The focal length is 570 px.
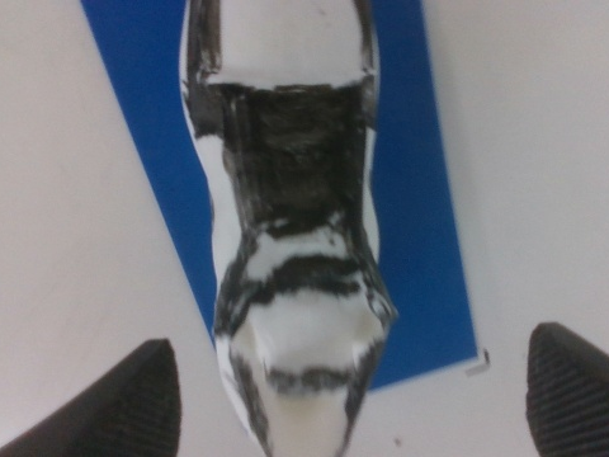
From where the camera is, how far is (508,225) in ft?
0.700

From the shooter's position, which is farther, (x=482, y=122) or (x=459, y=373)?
(x=459, y=373)

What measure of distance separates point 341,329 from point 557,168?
0.119 meters

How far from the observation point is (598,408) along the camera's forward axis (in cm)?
9.0

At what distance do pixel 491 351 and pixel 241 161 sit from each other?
5.66 inches

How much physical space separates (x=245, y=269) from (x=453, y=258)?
0.099 metres

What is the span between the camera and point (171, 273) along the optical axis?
20.5 cm

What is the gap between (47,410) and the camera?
216mm

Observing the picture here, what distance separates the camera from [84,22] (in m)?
0.175

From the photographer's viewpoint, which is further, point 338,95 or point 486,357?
point 486,357

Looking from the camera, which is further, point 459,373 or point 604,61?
point 459,373

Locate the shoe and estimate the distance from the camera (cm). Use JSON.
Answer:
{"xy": [293, 241], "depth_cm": 14.5}

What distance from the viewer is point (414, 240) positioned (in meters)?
0.209

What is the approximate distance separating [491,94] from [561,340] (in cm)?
11.3

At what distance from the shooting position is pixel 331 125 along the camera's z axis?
148 millimetres

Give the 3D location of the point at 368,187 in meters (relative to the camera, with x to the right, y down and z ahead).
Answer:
(0.020, -0.013, 0.177)

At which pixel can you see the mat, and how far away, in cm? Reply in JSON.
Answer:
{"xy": [424, 229], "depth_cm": 20.8}

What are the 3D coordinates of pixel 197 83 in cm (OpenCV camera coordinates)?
(-2.7, -3.6, 14.6)

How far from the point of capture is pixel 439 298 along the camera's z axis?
0.219 meters
